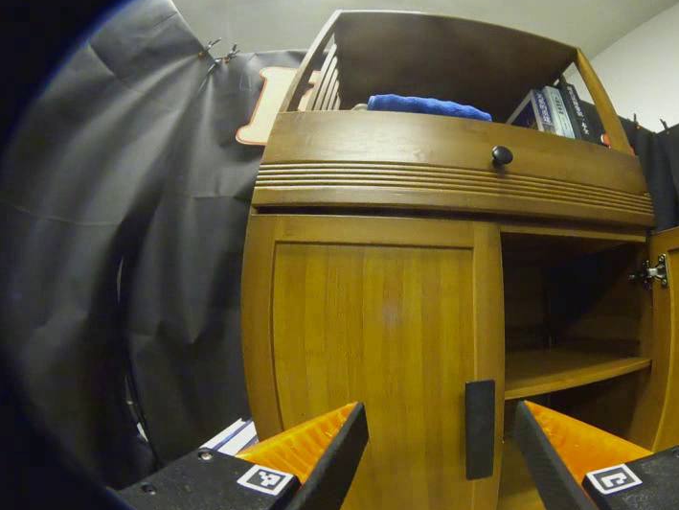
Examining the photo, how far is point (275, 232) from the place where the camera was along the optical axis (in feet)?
0.973

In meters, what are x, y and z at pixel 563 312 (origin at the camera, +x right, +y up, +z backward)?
(0.440, -0.135, -0.481)

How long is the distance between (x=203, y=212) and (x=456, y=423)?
658mm

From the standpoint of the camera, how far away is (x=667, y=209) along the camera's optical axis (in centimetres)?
56.5

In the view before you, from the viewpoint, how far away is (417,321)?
27.1cm

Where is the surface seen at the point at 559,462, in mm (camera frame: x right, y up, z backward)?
(68, -85, -63)

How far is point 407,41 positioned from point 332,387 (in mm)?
712

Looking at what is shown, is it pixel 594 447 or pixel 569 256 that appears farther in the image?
pixel 569 256

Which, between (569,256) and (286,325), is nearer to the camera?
(286,325)

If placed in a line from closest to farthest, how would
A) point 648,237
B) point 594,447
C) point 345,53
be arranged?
point 594,447 → point 648,237 → point 345,53

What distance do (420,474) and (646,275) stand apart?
0.413 m

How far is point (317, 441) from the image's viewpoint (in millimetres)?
109

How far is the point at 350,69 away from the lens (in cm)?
60.6

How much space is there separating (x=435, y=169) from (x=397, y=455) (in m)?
0.343

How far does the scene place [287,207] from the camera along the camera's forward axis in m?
0.310

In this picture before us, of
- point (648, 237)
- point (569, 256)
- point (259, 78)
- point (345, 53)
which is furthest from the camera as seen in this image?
point (259, 78)

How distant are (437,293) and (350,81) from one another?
2.111ft

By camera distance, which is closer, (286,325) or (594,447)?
(594,447)

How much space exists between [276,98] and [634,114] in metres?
1.454

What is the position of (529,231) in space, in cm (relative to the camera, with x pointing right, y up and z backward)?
(20.4, 3.2, -28.7)

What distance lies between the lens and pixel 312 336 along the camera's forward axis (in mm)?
276

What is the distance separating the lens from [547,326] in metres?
0.533

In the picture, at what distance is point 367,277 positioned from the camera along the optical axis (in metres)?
0.283
